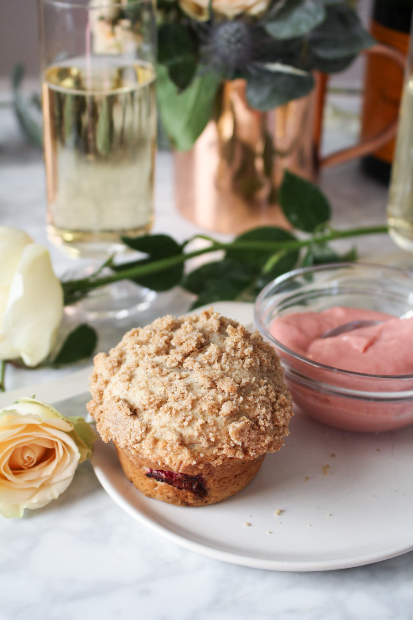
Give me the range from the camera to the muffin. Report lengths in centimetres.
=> 35.8 centimeters
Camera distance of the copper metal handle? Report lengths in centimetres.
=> 55.8 centimeters
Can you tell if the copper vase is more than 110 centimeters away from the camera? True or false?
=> false
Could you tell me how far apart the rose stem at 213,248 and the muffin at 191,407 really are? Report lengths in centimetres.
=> 13.9 centimeters
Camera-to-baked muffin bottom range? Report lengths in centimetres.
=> 36.3 centimeters
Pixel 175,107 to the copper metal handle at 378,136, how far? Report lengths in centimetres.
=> 12.4 centimeters
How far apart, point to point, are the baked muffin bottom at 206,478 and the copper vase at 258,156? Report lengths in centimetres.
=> 23.4 centimeters
